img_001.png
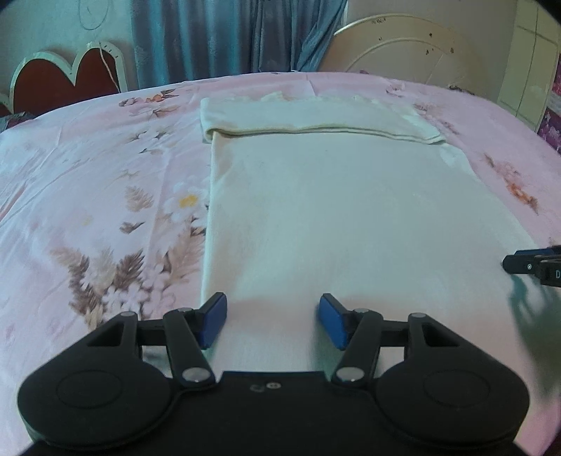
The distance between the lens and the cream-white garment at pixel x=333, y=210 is 22.4 cm.
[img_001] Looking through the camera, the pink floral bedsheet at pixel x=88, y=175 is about 26.5 cm away.
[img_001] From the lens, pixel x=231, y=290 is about 16.7 cm away.
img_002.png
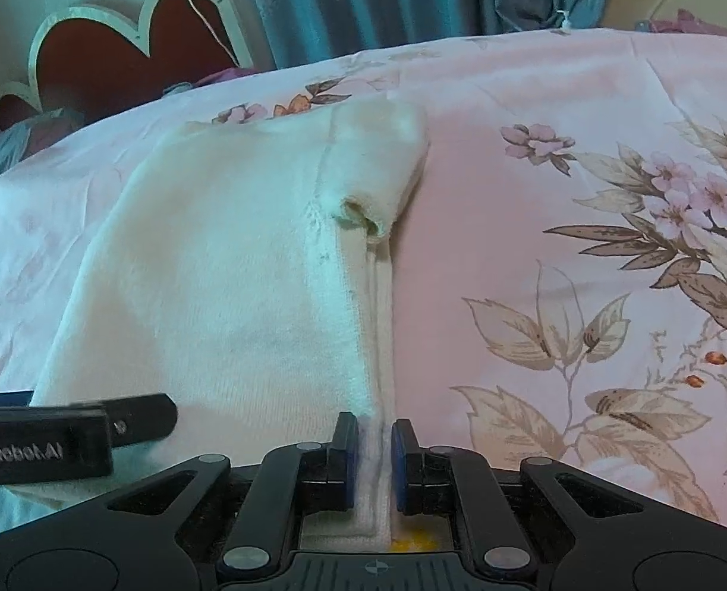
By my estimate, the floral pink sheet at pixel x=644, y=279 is 16.6 cm from the camera.
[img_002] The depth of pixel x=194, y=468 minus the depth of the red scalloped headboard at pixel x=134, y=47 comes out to -125.8 cm.
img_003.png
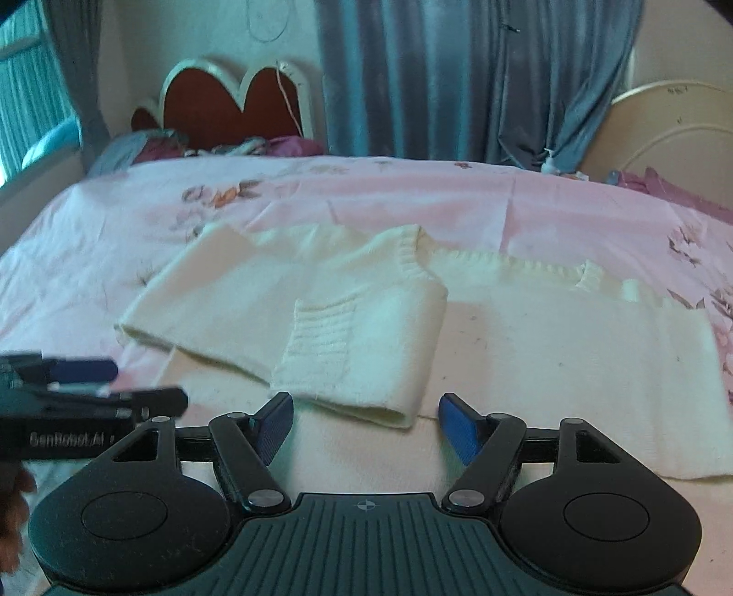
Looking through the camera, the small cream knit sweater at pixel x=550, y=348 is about 18.3 cm away.
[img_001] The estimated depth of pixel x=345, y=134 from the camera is 33.1 cm.
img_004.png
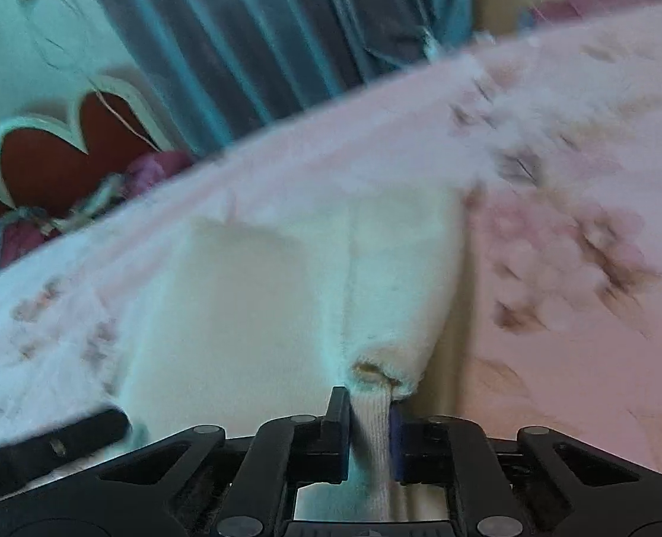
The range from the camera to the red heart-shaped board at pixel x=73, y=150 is 168.0 cm.
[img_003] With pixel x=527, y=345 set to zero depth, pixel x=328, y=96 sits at 110.0 cm.
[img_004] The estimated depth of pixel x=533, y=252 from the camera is 22.1 cm.
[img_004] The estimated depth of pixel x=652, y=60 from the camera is 27.9 cm.
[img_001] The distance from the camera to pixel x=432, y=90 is 61.2 cm.
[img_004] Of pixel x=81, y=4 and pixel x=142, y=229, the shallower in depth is pixel x=142, y=229.
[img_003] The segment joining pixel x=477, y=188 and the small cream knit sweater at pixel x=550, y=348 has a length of 22.8 cm.
